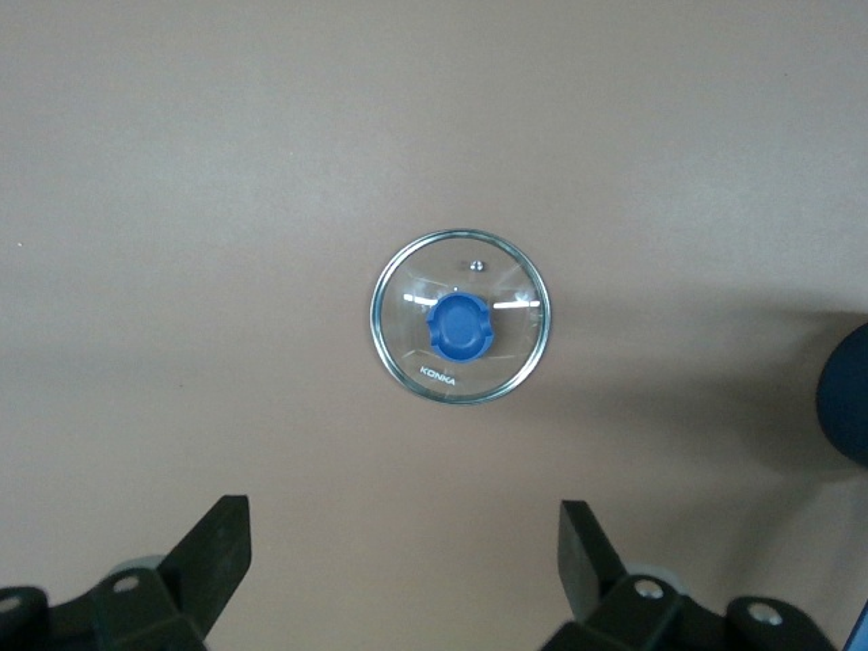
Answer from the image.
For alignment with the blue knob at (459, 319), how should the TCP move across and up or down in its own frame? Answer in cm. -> 2.8 cm right, 4.7 cm up
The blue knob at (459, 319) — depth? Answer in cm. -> 45.5 cm
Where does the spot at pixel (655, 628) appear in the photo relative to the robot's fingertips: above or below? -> below
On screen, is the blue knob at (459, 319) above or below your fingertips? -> above
